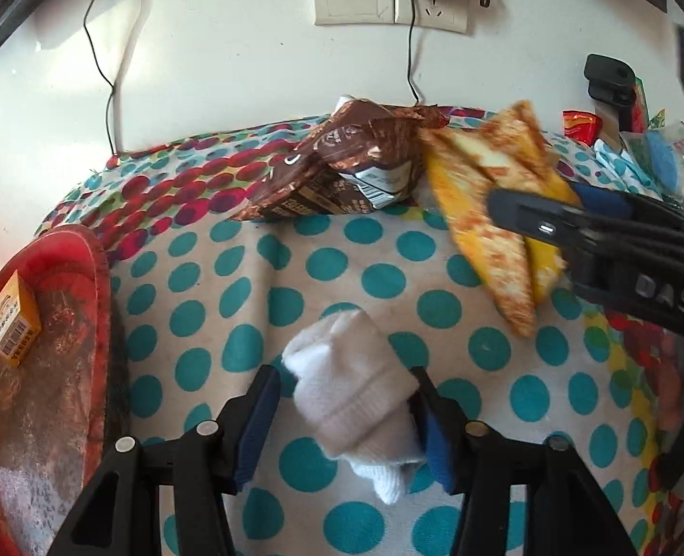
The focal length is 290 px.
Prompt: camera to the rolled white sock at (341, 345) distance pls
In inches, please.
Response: approx. 3.7 inches

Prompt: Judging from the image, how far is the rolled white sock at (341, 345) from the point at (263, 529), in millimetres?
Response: approx. 87 millimetres

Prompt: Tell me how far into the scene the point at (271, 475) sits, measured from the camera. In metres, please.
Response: approx. 0.100 metres

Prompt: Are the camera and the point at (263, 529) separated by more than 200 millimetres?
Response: no

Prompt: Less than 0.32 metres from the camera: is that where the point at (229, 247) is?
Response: yes

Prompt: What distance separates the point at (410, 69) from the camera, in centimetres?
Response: approx. 26.8 centimetres

